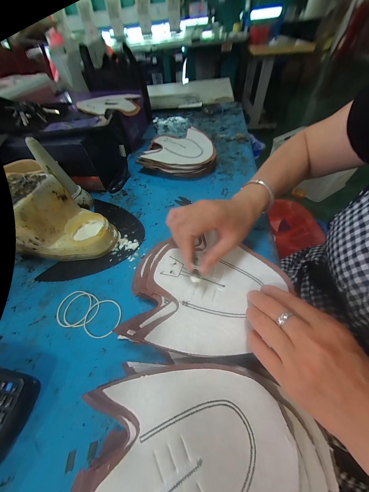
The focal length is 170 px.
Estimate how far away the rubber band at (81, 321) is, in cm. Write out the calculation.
Opposite edges: (75, 291), (75, 328)
True span parallel to the image plane ≈ 5.6 cm
Span in pixels = 328 − 291 = 37 px
Depth = focal length × true span ÷ span in pixels = 170 × 5.6 ÷ 37 = 25.7 cm
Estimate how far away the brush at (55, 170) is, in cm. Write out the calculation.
Opposite edges: (25, 140), (94, 211)
True span parallel to the image plane ≈ 19.9 cm
Span in pixels = √((94 − 25)² + (211 − 140)²) = 99 px
Depth = focal length × true span ÷ span in pixels = 170 × 19.9 ÷ 99 = 34.2 cm
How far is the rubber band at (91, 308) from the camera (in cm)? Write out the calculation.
Opposite edges: (58, 309), (99, 309)
True span parallel to the image plane ≈ 6.1 cm
Span in pixels = 99 − 58 = 41 px
Depth = focal length × true span ÷ span in pixels = 170 × 6.1 ÷ 41 = 25.3 cm
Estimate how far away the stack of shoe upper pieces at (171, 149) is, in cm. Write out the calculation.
Opposite edges: (139, 164), (213, 143)
True span parallel to the image plane ≈ 21.5 cm
Span in pixels = √((213 − 139)² + (164 − 143)²) = 77 px
Depth = focal length × true span ÷ span in pixels = 170 × 21.5 ÷ 77 = 47.5 cm
